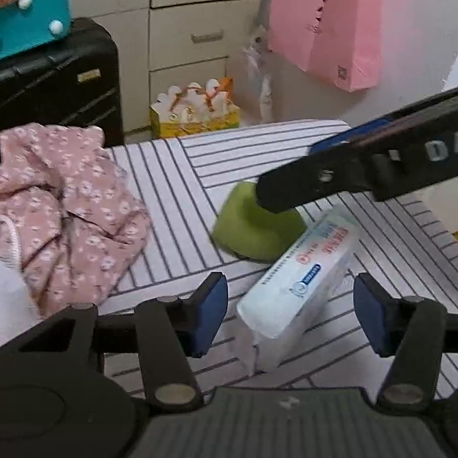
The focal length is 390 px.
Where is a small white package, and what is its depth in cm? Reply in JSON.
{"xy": [278, 309], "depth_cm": 15.4}
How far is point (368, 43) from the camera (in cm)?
72.8
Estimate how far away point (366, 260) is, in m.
0.235
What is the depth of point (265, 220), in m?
0.199
